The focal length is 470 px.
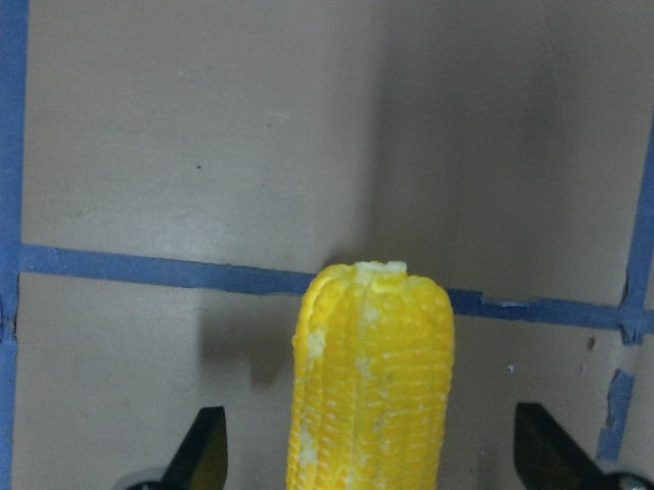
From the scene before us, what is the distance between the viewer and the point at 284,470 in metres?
0.19

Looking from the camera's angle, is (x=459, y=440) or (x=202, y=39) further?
(x=459, y=440)

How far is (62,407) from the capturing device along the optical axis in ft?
0.59

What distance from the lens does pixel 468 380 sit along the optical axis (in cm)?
18.7

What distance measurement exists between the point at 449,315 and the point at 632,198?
0.10 m

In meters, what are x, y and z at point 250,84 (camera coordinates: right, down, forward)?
(-0.029, -0.057, 0.168)

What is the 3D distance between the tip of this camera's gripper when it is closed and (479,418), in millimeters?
57

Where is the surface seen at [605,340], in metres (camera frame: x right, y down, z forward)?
(0.109, 0.039, 0.188)

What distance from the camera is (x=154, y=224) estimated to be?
0.566ft

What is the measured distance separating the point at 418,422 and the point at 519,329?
71 mm

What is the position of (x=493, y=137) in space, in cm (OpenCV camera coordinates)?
(6.0, -4.0, 17.6)

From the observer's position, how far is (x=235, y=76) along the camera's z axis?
6.60 inches

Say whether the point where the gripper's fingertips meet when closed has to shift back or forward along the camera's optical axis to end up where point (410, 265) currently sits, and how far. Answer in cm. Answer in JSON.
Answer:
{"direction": "forward", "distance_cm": 1.9}

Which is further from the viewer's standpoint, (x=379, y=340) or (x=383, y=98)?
(x=383, y=98)

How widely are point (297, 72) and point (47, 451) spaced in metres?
0.17

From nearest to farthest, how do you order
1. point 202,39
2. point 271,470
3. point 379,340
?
point 379,340, point 202,39, point 271,470

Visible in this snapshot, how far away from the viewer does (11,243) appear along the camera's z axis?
0.17 m

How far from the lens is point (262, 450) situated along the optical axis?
18.5 cm

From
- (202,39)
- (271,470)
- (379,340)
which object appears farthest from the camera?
(271,470)

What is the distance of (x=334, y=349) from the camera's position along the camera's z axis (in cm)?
13.5

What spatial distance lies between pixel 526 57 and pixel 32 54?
0.576ft

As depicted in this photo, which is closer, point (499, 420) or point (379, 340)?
point (379, 340)

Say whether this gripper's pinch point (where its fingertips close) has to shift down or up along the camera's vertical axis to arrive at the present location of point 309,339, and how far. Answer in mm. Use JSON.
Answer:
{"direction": "up", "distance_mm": 30}

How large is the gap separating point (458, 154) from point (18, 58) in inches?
6.26

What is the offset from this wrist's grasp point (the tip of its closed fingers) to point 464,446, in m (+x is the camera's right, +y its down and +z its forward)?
(0.042, 0.023, 0.030)

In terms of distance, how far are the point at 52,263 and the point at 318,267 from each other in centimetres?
9.7

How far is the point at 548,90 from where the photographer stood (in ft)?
0.57
